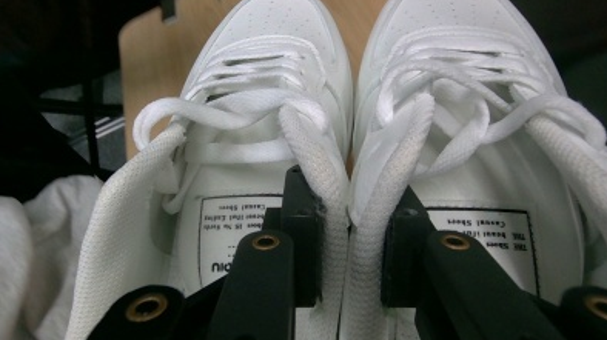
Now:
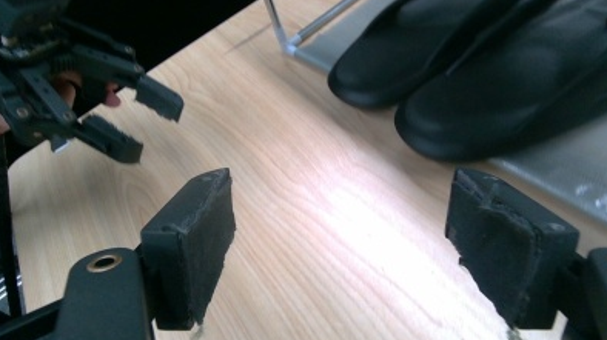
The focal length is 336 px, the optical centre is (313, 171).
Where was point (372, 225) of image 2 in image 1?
hidden
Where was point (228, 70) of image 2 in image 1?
out of view
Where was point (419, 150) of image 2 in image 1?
hidden
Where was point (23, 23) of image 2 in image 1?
out of view
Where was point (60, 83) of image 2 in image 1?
out of view
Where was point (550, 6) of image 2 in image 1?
out of view
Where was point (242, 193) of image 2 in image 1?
hidden
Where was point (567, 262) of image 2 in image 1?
on the gripper
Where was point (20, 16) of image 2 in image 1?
out of view
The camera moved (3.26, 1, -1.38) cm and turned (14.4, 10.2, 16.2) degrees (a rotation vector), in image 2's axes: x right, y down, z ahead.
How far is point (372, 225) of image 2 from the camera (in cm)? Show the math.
Match in image 1: hidden, so can't triangulate
Depth ≈ 26.3 cm
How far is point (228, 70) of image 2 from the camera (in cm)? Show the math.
Match in image 1: out of view, so can't triangulate
Depth ≈ 42.4 cm
